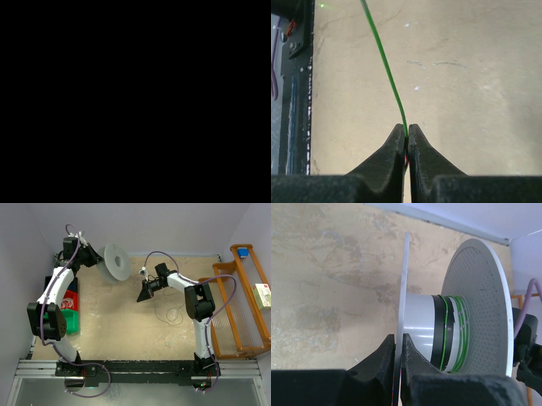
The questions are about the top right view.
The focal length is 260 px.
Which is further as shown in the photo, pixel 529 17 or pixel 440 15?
pixel 440 15

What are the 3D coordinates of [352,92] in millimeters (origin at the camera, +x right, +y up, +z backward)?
(-68, 12, -335)

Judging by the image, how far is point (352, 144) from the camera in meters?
0.32

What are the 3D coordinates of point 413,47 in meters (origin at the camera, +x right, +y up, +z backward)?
(0.008, 0.054, -0.264)

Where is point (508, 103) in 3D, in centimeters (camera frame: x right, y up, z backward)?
(7.2, -0.1, -18.4)

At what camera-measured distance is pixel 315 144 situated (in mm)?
392

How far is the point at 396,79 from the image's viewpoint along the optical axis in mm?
278

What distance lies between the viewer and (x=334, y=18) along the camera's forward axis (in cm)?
40.5

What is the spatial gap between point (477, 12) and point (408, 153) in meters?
0.16

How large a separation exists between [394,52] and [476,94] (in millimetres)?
115

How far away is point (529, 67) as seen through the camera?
6.97 inches

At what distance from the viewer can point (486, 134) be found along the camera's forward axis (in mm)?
194

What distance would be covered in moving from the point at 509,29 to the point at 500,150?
0.09 m

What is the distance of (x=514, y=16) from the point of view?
19.0 cm

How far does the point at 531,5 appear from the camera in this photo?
0.18 m

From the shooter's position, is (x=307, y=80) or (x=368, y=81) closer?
(x=368, y=81)

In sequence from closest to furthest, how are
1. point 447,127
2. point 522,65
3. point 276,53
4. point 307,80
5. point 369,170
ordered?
point 369,170 → point 522,65 → point 447,127 → point 307,80 → point 276,53

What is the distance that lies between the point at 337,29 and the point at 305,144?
18.5 centimetres

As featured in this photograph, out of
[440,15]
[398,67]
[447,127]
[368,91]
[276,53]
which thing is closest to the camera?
[447,127]

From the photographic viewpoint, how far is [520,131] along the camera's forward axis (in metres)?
0.17

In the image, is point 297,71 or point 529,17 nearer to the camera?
point 529,17

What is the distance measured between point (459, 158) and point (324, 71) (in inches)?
10.81

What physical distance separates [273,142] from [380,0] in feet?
1.15
